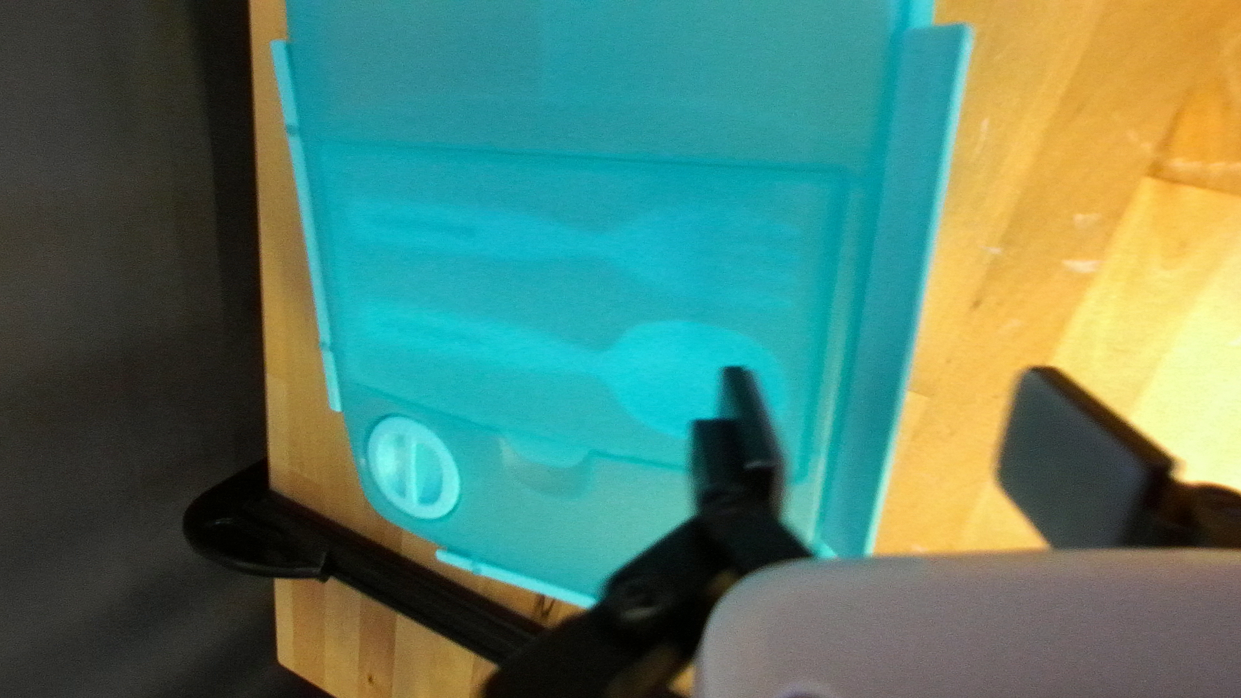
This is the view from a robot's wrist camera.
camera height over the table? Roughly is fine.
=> The camera is at 0.25m.
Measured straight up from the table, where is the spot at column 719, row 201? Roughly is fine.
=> Its height is 0.09m.
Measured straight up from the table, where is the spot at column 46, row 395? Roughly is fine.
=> Its height is 0.04m.
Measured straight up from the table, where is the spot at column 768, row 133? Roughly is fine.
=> Its height is 0.09m.
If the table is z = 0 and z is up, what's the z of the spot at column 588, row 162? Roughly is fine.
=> It's 0.09m up.
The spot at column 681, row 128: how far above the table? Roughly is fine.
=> It's 0.09m up.
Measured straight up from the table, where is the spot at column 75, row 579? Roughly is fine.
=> Its height is 0.04m.
